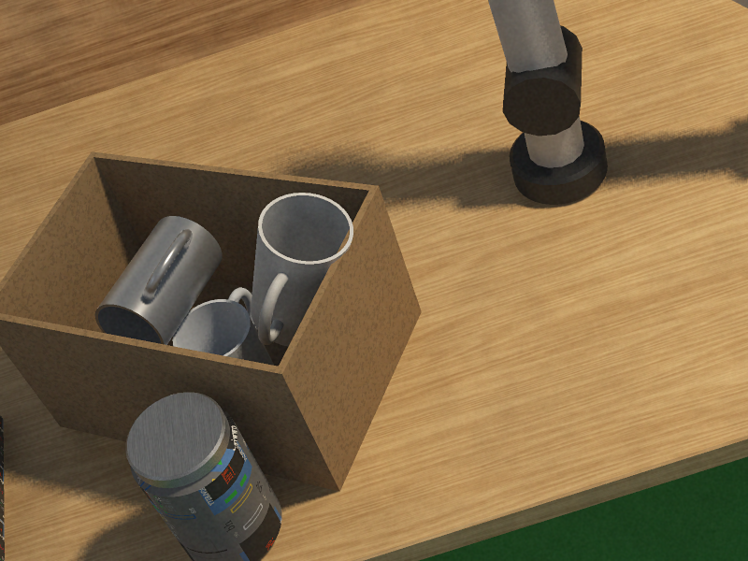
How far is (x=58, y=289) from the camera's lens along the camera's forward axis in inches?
46.54

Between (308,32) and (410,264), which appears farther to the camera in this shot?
(308,32)

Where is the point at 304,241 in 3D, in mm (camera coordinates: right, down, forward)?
(-61, -34, 1118)

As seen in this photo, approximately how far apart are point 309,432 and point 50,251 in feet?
1.025

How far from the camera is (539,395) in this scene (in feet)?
3.650

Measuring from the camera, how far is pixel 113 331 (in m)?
1.131

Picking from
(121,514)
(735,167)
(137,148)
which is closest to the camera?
(121,514)

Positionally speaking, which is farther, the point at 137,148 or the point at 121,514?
the point at 137,148

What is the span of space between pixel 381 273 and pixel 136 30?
22.26 inches

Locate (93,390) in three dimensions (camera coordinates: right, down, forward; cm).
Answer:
(-24.7, 9.7, 112.9)

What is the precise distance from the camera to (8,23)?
146.7 centimetres

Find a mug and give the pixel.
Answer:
[289, 279]

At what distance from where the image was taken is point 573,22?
1.427 m

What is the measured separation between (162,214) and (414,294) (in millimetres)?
257

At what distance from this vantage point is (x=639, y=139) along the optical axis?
4.213ft

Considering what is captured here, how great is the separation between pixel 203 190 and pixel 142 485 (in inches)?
11.97

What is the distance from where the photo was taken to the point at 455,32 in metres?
1.466

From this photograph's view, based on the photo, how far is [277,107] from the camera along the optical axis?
145.7 cm
